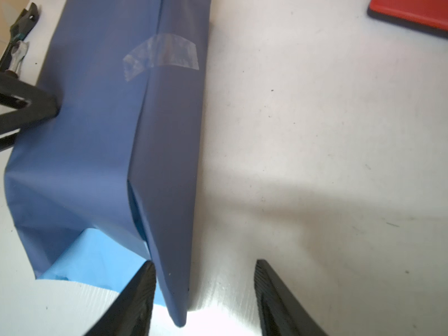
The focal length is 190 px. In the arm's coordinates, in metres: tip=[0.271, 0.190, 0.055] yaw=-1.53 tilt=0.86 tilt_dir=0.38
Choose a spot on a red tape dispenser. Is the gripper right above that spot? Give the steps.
Red tape dispenser: pixel (421, 17)
Where the gripper would land: (227, 259)
Error right in the picture ≈ 0.140 m
Error up in the picture ≈ 0.138 m
Picture right, in the arm's axes = (cos(yaw), sin(yaw)) = (cos(-1.53), sin(-1.53)) = (0.041, -0.999)
Picture up, in the arm's axes = (-sin(yaw), cos(yaw)) = (0.999, 0.041)
Move = error right * picture right + error up * picture up = 0.140 * (0.041, -0.999) + 0.138 * (0.999, 0.041) = (0.144, -0.134) m
New position = tip + move = (0.271, 0.190) + (0.144, -0.134) = (0.415, 0.056) m
Length of the move = sqrt(0.144^2 + (-0.134)^2) = 0.197 m
Lined up (within 0.02 m)? 0.197 >= 0.02, so no
